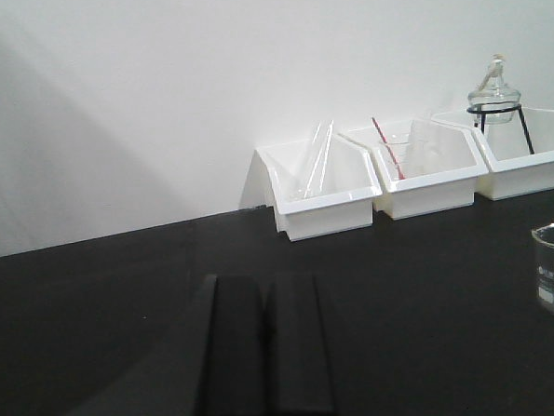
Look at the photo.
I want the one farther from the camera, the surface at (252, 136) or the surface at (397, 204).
the surface at (252, 136)
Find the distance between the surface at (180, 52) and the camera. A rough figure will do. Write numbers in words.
seventy-eight centimetres
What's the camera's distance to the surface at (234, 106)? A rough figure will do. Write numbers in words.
eighty-two centimetres
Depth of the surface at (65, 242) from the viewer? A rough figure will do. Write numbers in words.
eighty-four centimetres
